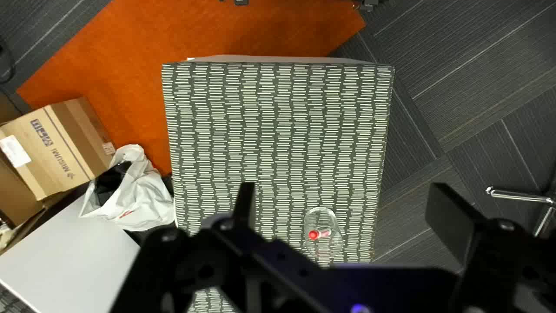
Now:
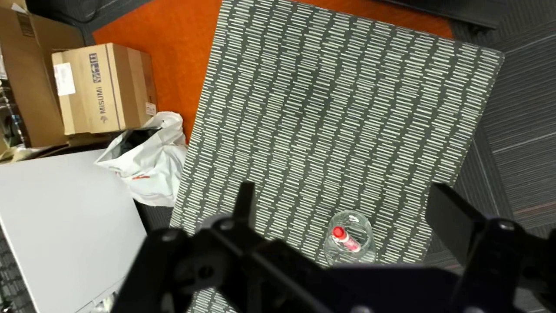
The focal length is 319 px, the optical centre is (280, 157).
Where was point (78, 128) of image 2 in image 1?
[48, 191]
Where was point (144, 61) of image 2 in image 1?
[84, 106]
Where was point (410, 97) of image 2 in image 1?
[335, 116]
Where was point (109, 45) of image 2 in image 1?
[47, 107]
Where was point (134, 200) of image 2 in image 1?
[126, 230]
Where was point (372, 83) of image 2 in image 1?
[305, 113]
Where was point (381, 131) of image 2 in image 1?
[322, 146]
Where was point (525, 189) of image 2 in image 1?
[442, 120]
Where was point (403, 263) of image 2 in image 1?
[363, 230]
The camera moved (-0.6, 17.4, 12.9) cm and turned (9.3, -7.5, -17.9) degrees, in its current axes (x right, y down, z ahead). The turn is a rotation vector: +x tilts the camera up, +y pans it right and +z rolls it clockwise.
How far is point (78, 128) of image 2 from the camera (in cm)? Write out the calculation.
Match in image 1: (48, 191)
Lens distortion: small
Without the rotation = (48, 191) rotated by (-9.3, 7.5, 17.9) degrees = (97, 176)
Parallax in y = 176 - 128 = 48 px
Pixels from centre = 176 - 157 = 19 px
Depth = (focal length × move down - pixels from centre × move ahead) / parallax = (319 × 17.4 - 19 × 12.9) / 48 = (5550.6 - 245.1) / 48 = 5305.5 / 48 = 110.5 cm
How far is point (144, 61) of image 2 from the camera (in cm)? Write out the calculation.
Match in image 1: (84, 106)
Lens distortion: small
Without the rotation = (84, 106) rotated by (-9.3, 7.5, 17.9) degrees = (156, 113)
Parallax in y = 113 - 61 = 52 px
Pixels from centre = 113 - 157 = -44 px
Depth = (focal length × move down - pixels from centre × move ahead) / parallax = (319 × 17.4 - (-44) × 12.9) / 52 = (5550.6 - (-567.6)) / 52 = 6118.2 / 52 = 117.7 cm
